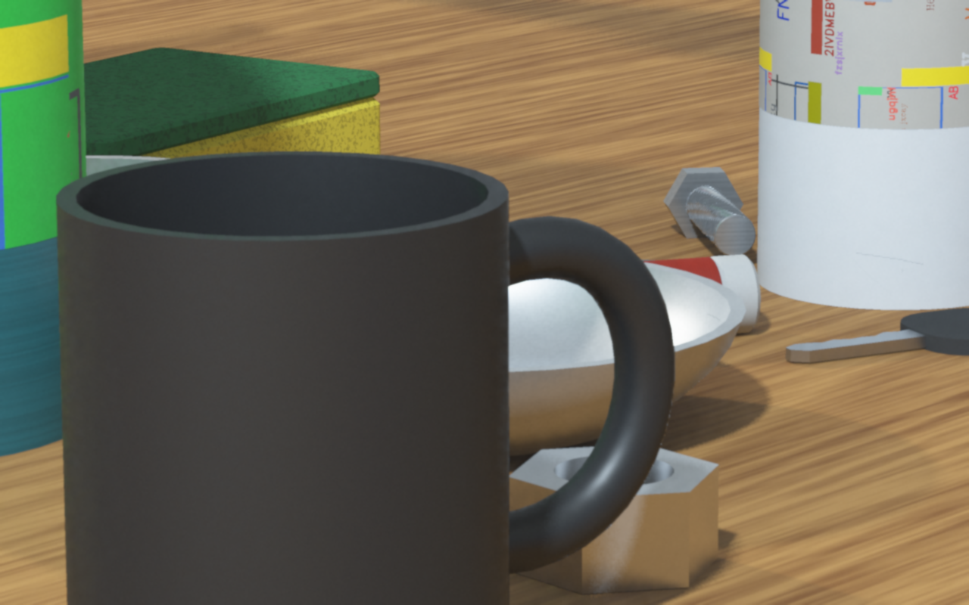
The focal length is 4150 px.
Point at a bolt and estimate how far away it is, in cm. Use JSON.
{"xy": [710, 209], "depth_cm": 95.3}
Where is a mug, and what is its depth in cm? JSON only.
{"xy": [324, 382], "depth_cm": 59.8}
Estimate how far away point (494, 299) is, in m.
0.617
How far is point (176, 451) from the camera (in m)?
0.602
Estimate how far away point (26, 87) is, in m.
0.776
